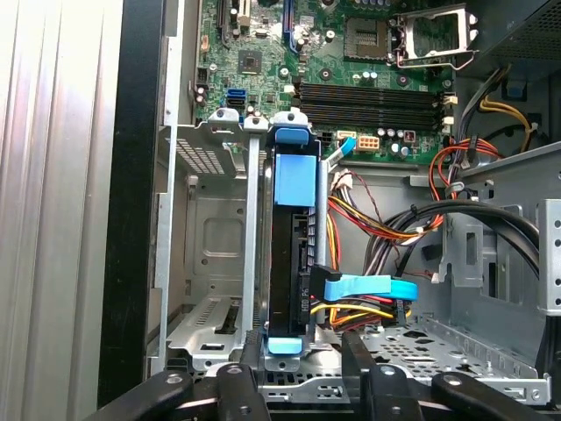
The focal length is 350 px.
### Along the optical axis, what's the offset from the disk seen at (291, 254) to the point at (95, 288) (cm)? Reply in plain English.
Around 14.1 cm deeper.

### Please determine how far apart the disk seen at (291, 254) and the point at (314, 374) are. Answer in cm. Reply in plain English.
About 6.0 cm apart.

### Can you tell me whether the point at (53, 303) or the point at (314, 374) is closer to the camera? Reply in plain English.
The point at (314, 374), by the look of it.

